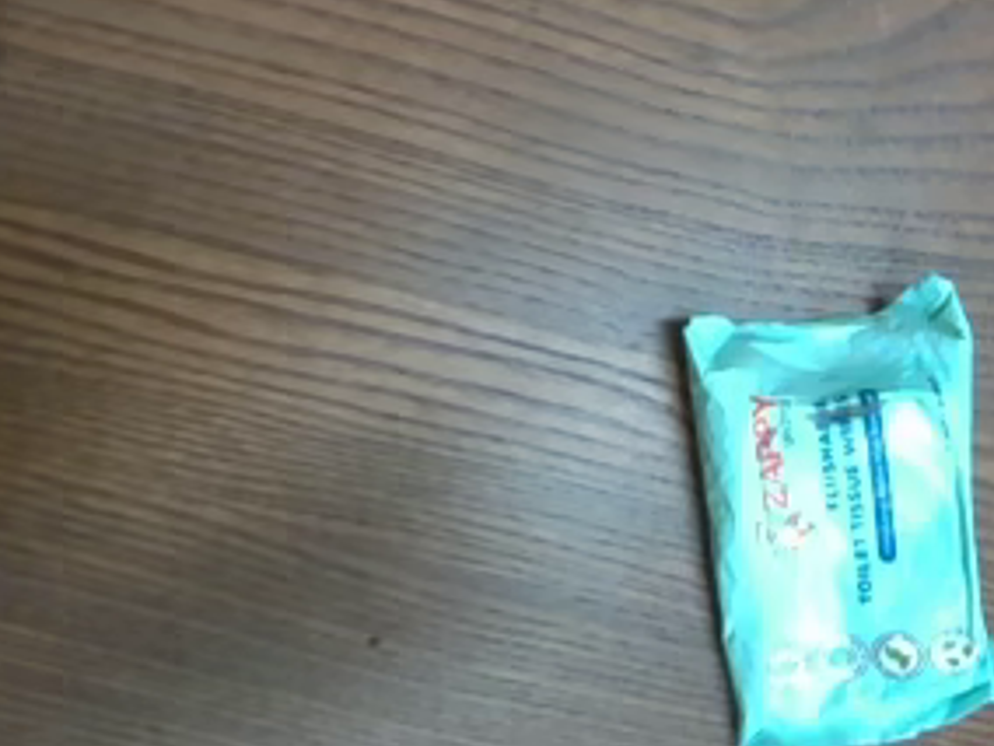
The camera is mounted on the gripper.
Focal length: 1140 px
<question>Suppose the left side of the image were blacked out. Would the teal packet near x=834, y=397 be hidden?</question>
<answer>no</answer>
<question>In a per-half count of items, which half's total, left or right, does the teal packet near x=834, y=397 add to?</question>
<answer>right</answer>
